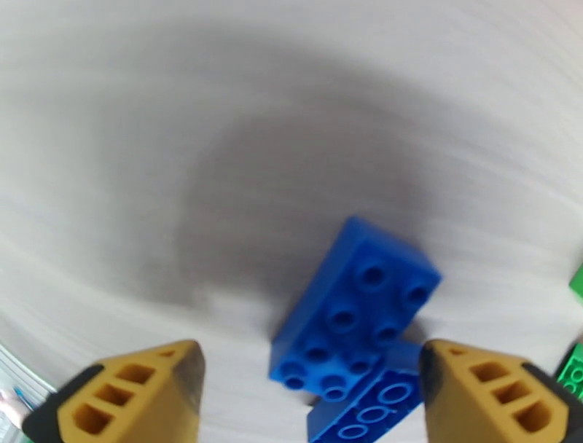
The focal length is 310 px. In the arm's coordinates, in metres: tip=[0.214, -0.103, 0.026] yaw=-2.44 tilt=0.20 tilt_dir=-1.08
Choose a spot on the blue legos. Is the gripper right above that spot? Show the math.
Blue legos: pixel (356, 312)
Spot straight below the gripper: (312, 359)
Error right in the picture ≈ 0.013 m
Error up in the picture ≈ 0.020 m
Picture right, in the arm's axes = (cos(yaw), sin(yaw)) = (cos(-2.44), sin(-2.44)) = (-0.764, -0.645)
Picture up, in the arm's axes = (-sin(yaw), cos(yaw)) = (0.645, -0.764)
Move = error right * picture right + error up * picture up = 0.013 * (-0.764, -0.645) + 0.020 * (0.645, -0.764) = (0.003, -0.024) m
Target = tip + move = (0.214, -0.103) + (0.003, -0.024) = (0.217, -0.127) m
Length of the move = sqrt(0.003^2 + (-0.024)^2) = 0.024 m
Lined up (within 0.02 m)? 0.024 >= 0.02, so no
